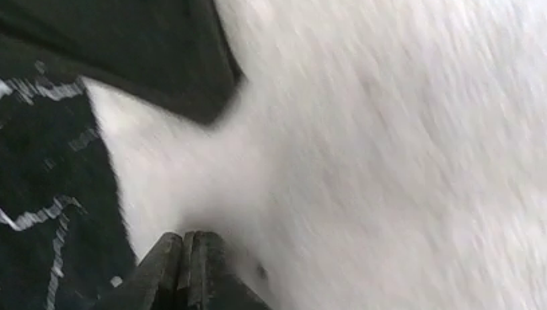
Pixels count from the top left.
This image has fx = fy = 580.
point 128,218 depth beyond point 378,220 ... 2.7 centimetres.
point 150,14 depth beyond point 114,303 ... 3.7 centimetres.
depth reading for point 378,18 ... 12.6 centimetres.
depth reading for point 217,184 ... 14.3 centimetres.
